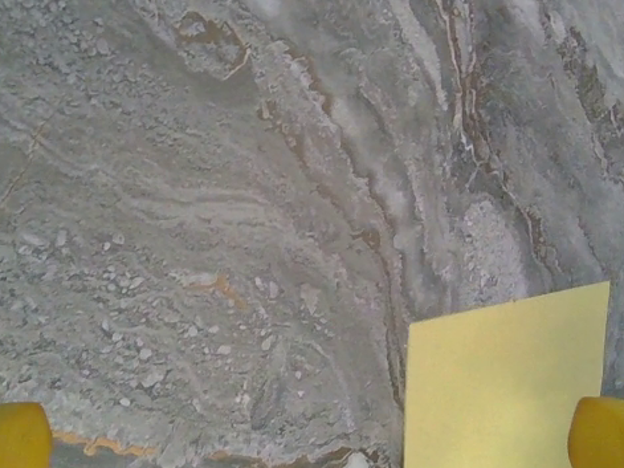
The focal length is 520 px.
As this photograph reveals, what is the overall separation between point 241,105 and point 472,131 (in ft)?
0.380

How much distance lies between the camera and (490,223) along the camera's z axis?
240 mm

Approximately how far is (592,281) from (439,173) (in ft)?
0.546

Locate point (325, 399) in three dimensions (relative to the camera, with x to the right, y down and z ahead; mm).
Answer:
(5, 58, 183)

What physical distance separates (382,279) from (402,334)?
27 mm

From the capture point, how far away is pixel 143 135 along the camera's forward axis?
134 millimetres

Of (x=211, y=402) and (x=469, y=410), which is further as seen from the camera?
(x=469, y=410)

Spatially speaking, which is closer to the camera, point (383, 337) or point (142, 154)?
point (142, 154)

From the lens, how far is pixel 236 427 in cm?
16.0

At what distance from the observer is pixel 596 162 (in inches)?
12.07

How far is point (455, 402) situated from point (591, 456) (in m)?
0.153

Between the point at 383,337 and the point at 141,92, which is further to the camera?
the point at 383,337

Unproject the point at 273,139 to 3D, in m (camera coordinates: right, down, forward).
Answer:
(-0.012, -0.029, 0.160)

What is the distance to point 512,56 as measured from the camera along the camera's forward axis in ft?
0.784

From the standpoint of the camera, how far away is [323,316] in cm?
17.9

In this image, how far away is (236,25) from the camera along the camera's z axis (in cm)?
14.8

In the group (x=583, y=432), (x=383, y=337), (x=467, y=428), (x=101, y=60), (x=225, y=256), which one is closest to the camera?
(x=583, y=432)

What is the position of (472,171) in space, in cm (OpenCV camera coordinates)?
(7.0, -2.7, 22.7)

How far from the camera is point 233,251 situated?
15.4cm

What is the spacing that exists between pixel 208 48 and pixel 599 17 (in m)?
0.251

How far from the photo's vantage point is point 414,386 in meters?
0.214

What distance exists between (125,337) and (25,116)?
0.195ft

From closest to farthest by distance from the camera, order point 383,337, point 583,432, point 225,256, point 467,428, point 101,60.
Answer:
point 583,432, point 101,60, point 225,256, point 383,337, point 467,428
